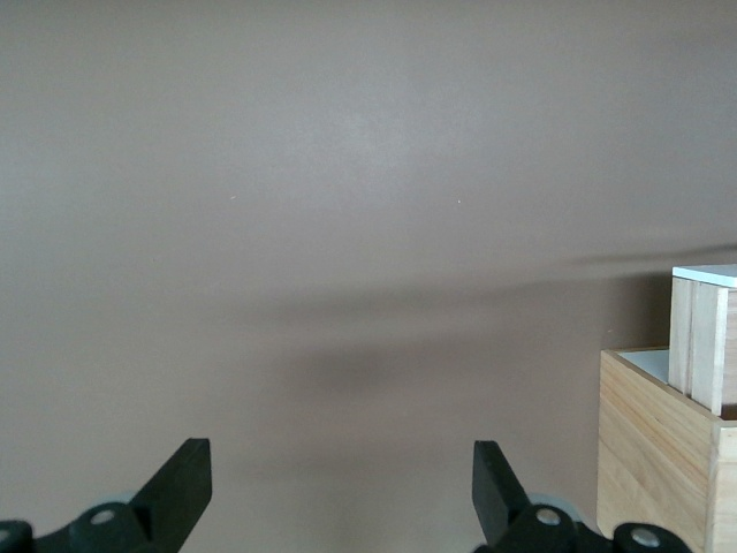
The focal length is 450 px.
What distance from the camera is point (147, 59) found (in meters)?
0.527

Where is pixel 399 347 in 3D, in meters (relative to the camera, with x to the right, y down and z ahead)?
(0.036, 0.087, 0.593)

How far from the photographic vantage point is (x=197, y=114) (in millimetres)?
538

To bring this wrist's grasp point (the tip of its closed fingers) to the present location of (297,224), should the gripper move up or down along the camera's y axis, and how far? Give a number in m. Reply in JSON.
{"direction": "up", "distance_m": 0.134}

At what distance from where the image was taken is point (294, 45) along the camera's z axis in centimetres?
52.2

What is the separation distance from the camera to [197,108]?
53.7cm

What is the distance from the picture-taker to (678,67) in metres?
0.521

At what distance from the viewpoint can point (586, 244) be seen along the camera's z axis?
0.566 m

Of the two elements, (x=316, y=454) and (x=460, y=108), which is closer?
(x=460, y=108)

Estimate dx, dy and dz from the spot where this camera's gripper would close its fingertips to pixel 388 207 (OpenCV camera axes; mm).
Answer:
(31, -154, 392)

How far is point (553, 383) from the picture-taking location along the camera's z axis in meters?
0.602

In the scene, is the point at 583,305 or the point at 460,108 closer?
the point at 460,108

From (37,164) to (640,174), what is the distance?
747mm

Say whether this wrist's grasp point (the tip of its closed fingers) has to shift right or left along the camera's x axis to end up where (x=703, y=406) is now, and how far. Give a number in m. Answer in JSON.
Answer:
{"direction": "right", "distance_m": 0.333}

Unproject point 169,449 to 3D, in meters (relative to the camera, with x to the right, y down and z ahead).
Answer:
(-0.284, 0.237, 0.623)

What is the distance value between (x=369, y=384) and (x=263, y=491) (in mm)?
224

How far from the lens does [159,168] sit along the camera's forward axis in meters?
0.550

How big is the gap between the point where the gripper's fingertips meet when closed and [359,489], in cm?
52.6

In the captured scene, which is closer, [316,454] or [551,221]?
[551,221]

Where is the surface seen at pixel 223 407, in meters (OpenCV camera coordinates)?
(-0.203, 0.172, 0.609)

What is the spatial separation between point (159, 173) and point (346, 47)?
0.274 meters

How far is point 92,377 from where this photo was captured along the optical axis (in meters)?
0.601

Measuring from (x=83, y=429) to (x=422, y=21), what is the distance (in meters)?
0.691

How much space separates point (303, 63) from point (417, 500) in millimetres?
602

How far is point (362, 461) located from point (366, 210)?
34.9 cm
